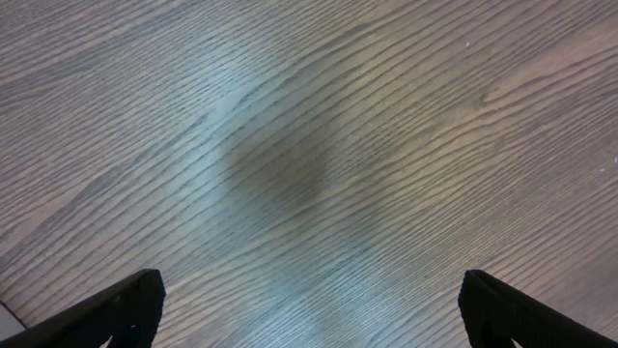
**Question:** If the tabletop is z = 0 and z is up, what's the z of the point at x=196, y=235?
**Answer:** Its height is 0.0 centimeters.

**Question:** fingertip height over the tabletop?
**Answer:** The tips are 20.5 centimeters up.

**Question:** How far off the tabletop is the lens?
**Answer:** It's 29.2 centimeters up.

